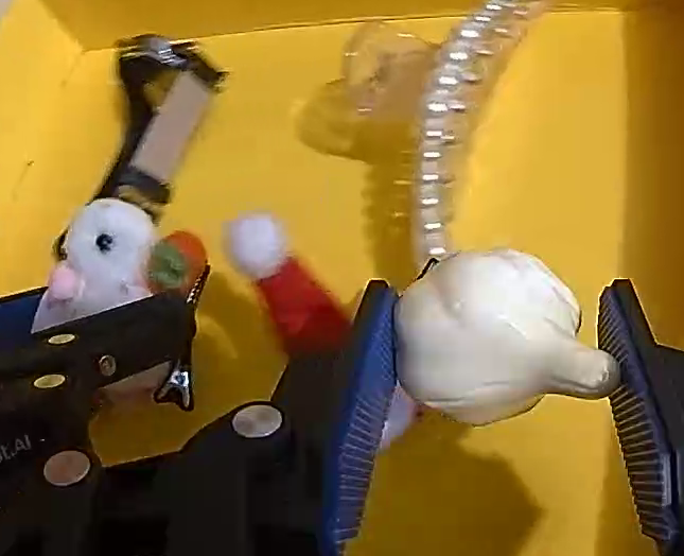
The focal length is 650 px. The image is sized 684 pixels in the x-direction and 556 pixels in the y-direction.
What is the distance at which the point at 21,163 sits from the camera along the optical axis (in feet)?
0.97

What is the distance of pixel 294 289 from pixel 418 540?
0.07 m

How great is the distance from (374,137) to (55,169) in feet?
0.54

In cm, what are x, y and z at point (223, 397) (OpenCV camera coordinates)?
(-3.8, 3.8, 20.3)

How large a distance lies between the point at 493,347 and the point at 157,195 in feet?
0.55

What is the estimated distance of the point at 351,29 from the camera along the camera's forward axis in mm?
244

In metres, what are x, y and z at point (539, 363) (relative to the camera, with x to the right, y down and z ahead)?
(0.032, 0.015, 0.104)

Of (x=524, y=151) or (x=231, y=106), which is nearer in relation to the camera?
(x=524, y=151)

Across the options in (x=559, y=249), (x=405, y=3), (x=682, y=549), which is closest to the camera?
(x=682, y=549)

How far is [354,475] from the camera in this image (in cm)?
8.5

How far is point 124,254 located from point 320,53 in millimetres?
113

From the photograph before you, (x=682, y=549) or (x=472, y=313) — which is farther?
(x=472, y=313)

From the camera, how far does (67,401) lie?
0.401ft

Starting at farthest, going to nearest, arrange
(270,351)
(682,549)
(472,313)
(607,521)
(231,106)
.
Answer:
(231,106) > (270,351) > (607,521) > (472,313) > (682,549)

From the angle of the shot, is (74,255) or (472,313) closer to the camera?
(472,313)

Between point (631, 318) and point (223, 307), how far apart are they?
0.14m

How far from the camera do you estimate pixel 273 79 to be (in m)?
0.25

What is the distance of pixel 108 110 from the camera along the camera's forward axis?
288mm

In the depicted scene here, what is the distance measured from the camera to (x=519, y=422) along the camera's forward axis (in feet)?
0.54

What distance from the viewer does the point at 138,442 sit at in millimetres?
211

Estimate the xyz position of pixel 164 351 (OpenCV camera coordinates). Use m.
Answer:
(-0.049, 0.021, 0.177)

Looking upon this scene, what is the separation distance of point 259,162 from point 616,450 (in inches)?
6.03

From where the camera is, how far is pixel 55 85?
1.010ft
